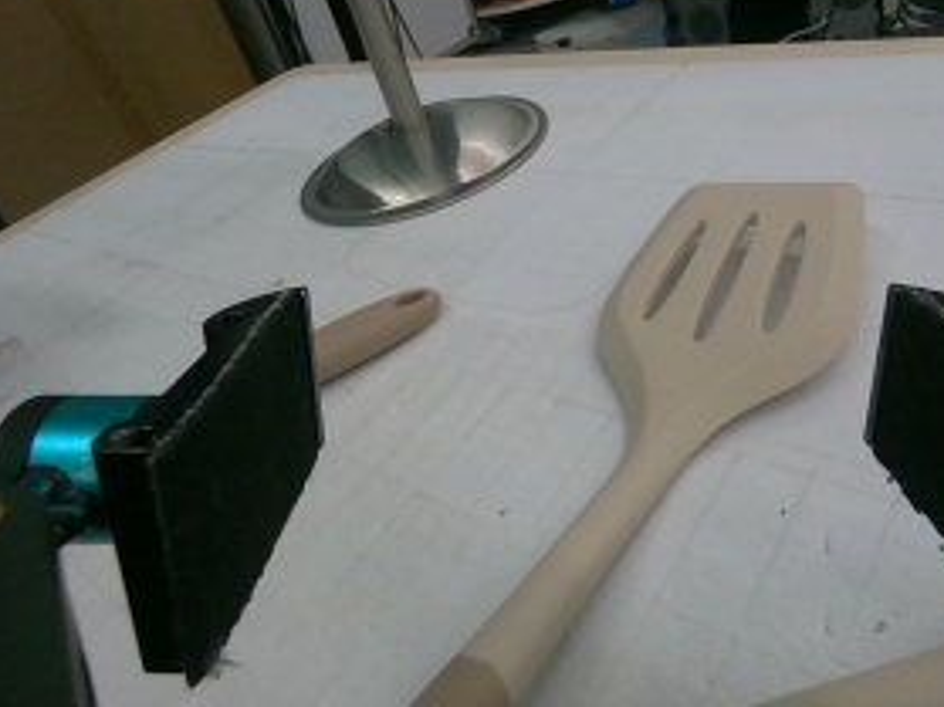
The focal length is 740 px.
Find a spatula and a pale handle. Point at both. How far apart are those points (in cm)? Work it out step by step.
Spatula: pixel (729, 312), depth ≈ 21.9 cm
Pale handle: pixel (495, 647), depth ≈ 14.4 cm
Offset in the image plane ≈ 9.3 cm
Depth offset = 21.9 − 14.4 = 7.5 cm
Straight-line distance = √(offset in the image plane² + depth offset²) = √(9.3² + 7.5²) = 11.9 cm
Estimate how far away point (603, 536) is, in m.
0.17
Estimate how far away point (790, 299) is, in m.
0.22
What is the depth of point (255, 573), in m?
0.08
